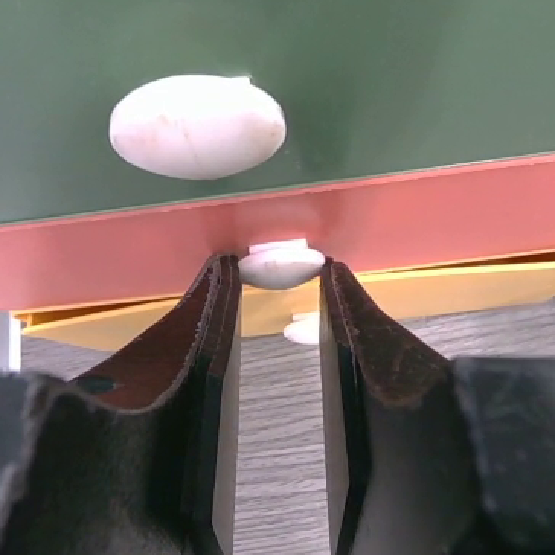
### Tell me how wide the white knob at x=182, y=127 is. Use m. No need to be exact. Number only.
0.02

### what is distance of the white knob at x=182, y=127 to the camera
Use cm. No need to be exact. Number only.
7

